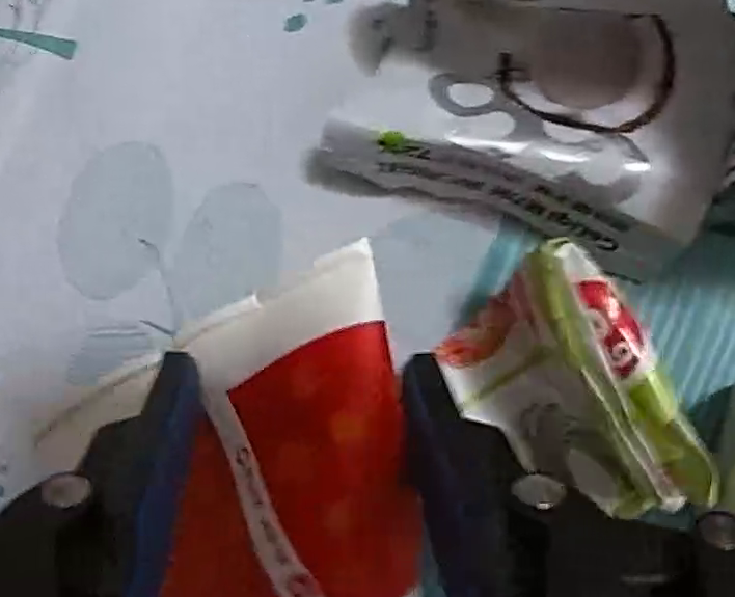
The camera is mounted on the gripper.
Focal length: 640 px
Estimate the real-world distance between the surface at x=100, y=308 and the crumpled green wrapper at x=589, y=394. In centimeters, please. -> 12.1 centimeters
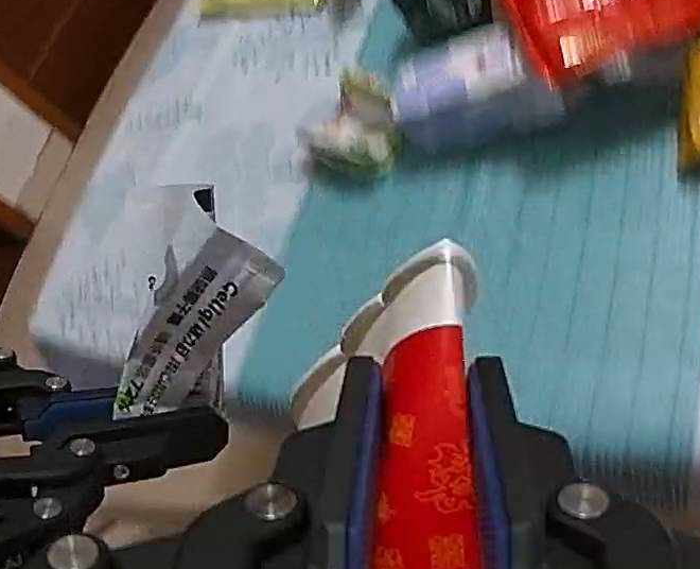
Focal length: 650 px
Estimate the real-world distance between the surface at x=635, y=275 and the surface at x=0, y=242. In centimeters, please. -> 211.0 centimeters
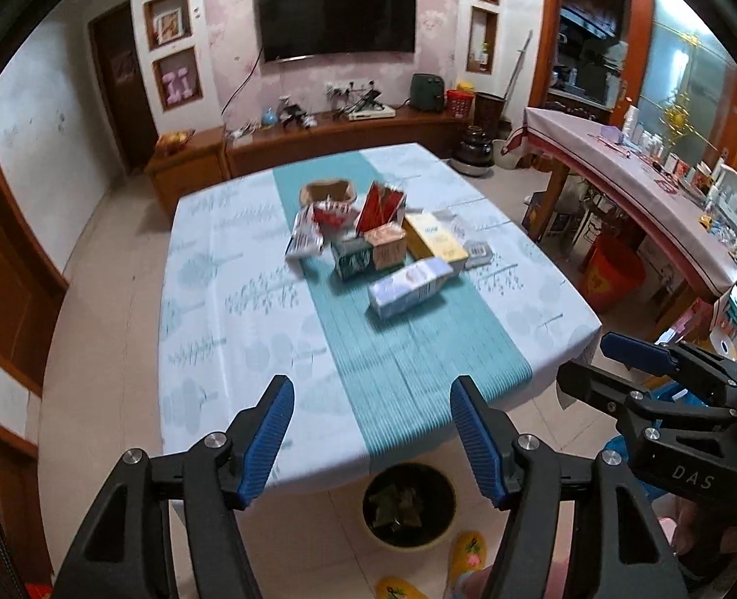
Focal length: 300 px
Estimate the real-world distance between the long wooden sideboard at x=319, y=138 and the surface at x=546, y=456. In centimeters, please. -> 192.3 centimeters
